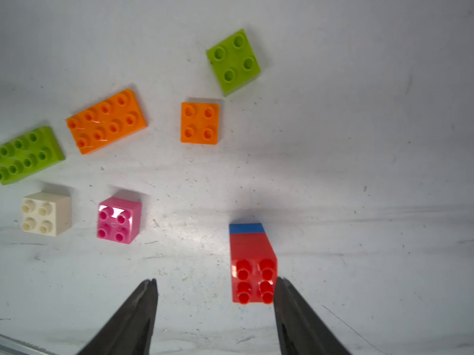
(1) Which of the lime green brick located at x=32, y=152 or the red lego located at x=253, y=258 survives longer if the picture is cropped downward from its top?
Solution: the red lego
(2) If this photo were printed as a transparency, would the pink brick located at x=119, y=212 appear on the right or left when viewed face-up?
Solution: left
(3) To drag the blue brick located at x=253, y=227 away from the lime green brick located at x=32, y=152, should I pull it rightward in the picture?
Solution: yes
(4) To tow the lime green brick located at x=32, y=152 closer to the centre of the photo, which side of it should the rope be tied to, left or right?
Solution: right
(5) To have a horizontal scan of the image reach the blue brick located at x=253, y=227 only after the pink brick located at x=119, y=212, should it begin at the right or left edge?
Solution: left
